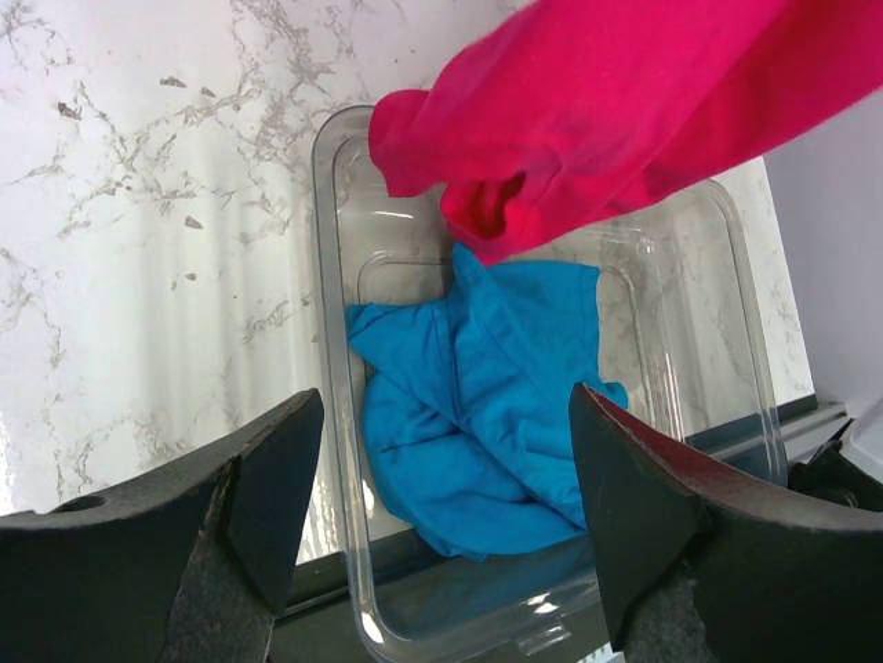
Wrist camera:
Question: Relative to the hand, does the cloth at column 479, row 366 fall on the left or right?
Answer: right

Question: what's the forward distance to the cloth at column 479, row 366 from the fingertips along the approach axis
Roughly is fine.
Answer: around 14 cm

